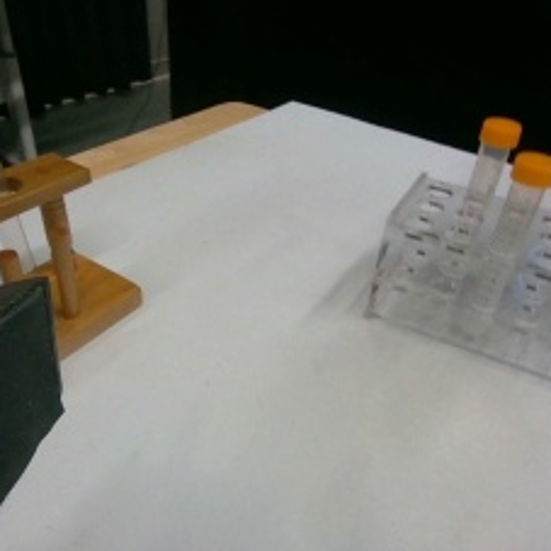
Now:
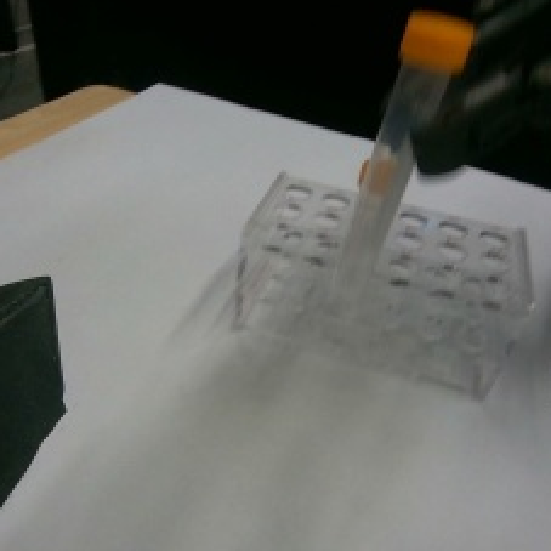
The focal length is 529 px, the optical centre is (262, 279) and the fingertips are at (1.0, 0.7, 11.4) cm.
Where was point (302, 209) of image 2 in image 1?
[442, 207]
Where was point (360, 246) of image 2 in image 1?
[500, 245]
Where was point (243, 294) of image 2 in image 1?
[380, 283]
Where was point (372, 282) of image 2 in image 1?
[514, 277]
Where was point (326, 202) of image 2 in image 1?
[466, 202]
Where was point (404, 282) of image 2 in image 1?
[548, 280]
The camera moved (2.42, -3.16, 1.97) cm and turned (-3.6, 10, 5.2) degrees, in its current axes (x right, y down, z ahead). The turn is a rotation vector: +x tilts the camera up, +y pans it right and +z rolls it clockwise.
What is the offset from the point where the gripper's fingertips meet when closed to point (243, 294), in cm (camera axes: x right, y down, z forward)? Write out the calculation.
Same point in image 1: (380, 283)
Lens distortion: small
Without the rotation = (380, 283) rotated by (3.6, -10, -5.2) degrees = (284, 244)
Parallax in y = 244 - 294 = -50 px
Pixels from centre = 244 - 279 = -35 px
Depth = (focal length * move down - pixels from centre * move ahead) / parallax = (529 * (-3.16) - (-35) * 1.97) / (-50) = (-1671.64 - (-68.95)) / (-50) = -1602.69 / (-50) = 32.1 cm
Right of the camera = (x - centre x) * depth / focal length = (243 - 262) * 32.1 / 529 = -1.2 cm
Down from the camera = (y - centre y) * depth / focal length = (294 - 279) * 32.1 / 529 = 0.9 cm
Offset = (right, down, depth) - fingertips = (-1.2, 0.9, 32.1) - (1.0, 0.7, 11.4) = (-2.2, 0.2, 20.7) cm
If I closed now, would that point be between the fingertips? no
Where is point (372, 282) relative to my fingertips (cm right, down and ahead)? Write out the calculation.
Same point in image 1: (514, 277)
Lens distortion: small
Without the rotation = (514, 277) rotated by (3.6, -10, -5.2) degrees = (407, 227)
Parallax in y = 227 - 282 = -55 px
Pixels from centre = 227 - 279 = -52 px
Depth = (focal length * move down - pixels from centre * move ahead) / parallax = (529 * (-3.16) - (-52) * 1.97) / (-55) = (-1671.64 - (-102.44)) / (-55) = -1569.2 / (-55) = 28.5 cm
Right of the camera = (x - centre x) * depth / focal length = (372 - 262) * 28.5 / 529 = 5.9 cm
Down from the camera = (y - centre y) * depth / focal length = (282 - 279) * 28.5 / 529 = 0.2 cm
Offset = (right, down, depth) - fingertips = (5.9, 0.2, 28.5) - (1.0, 0.7, 11.4) = (4.9, -0.5, 17.1) cm
If I closed now, would that point be between the fingertips? no
